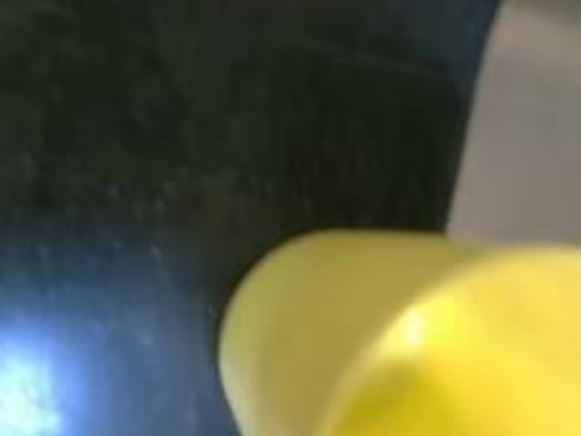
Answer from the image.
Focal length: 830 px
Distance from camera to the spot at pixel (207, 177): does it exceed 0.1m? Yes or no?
Yes.

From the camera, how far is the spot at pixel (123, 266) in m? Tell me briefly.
Close to 0.190m.

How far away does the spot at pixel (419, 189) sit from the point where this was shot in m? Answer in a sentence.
I'd say 0.221m.

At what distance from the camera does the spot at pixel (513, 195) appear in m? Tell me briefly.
0.236m from the camera.

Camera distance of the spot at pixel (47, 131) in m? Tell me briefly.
0.181m, roughly.

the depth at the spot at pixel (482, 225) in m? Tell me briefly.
Depth: 0.232m.

